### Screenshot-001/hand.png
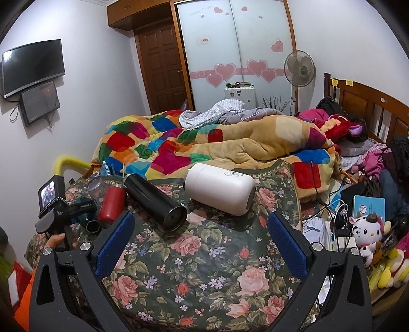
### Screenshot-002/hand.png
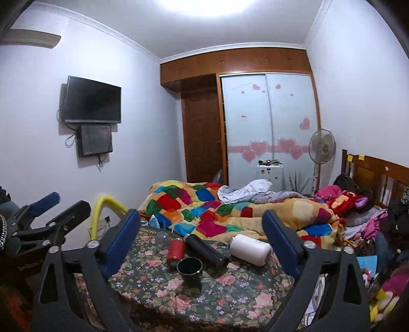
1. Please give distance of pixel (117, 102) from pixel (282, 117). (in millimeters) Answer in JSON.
{"result_mm": 2218}
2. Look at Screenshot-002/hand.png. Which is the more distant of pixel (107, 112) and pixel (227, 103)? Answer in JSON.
{"result": "pixel (227, 103)"}
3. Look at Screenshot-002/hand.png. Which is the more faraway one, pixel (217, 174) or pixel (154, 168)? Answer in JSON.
{"result": "pixel (217, 174)"}
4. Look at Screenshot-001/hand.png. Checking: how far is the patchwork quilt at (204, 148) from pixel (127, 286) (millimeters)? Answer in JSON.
{"result_mm": 622}
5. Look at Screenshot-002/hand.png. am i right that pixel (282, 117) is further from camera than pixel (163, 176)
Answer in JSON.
{"result": false}
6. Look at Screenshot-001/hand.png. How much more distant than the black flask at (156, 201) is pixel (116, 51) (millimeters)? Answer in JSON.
{"result_mm": 1407}
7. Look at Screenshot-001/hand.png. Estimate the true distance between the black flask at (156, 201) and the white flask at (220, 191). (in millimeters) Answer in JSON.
{"result_mm": 128}
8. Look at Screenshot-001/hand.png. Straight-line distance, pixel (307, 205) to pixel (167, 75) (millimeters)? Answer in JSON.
{"result_mm": 2791}
